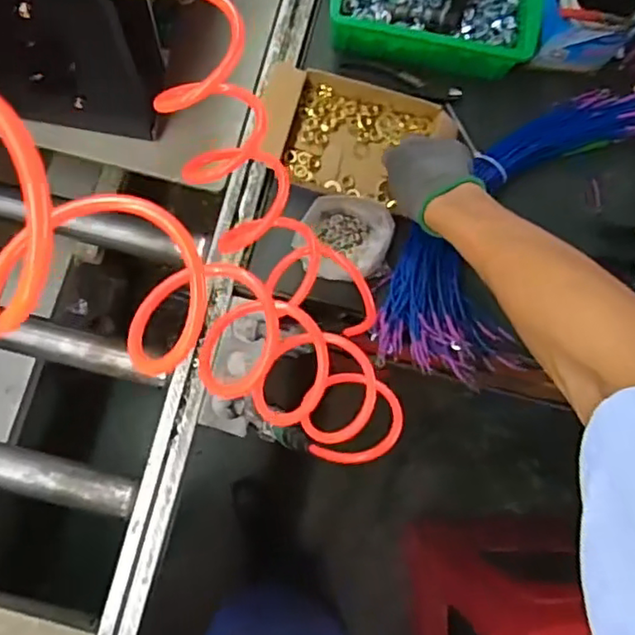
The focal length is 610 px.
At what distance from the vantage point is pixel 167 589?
134.0cm

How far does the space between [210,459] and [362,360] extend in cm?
96.5

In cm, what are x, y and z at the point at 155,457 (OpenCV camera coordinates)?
(-18.0, 15.2, 68.5)

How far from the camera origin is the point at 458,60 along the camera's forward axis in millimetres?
716

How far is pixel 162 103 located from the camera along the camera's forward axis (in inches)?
15.55

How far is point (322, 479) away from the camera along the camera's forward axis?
1.387 metres

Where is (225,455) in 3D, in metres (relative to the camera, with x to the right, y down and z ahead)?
(-0.210, 0.305, 1.402)

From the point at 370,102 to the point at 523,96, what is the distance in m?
0.201

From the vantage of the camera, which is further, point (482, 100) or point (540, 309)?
point (482, 100)

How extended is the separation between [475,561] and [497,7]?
40.54 inches

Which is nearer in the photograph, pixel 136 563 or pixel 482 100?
pixel 136 563

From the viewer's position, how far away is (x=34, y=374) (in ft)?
3.003

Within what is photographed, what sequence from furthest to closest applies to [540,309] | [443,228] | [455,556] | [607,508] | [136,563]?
[455,556]
[136,563]
[443,228]
[540,309]
[607,508]

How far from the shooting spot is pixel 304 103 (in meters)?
0.719

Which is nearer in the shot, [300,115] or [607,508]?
[607,508]

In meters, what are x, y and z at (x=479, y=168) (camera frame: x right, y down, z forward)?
(0.196, -0.183, 0.736)

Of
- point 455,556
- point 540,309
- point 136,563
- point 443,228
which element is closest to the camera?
point 540,309

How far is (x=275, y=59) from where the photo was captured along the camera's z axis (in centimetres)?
75.6

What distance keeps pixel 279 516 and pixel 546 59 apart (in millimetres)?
1057

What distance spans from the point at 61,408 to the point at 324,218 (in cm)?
88.8

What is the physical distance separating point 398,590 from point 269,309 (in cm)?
110.2

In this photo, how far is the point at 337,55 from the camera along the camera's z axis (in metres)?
0.749

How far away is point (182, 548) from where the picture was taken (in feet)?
4.473
